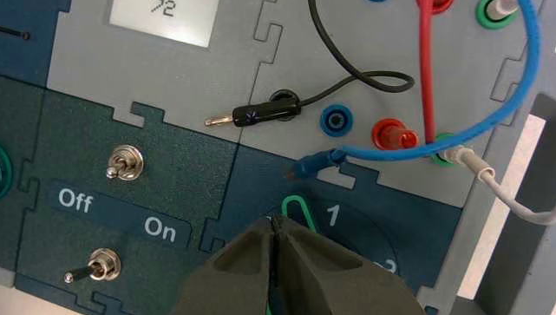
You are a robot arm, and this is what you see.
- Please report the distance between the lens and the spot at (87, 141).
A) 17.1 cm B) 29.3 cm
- A) 17.1 cm
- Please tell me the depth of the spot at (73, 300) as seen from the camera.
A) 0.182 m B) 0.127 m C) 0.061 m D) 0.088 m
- A) 0.182 m
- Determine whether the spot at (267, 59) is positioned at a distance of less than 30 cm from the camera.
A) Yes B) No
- A) Yes
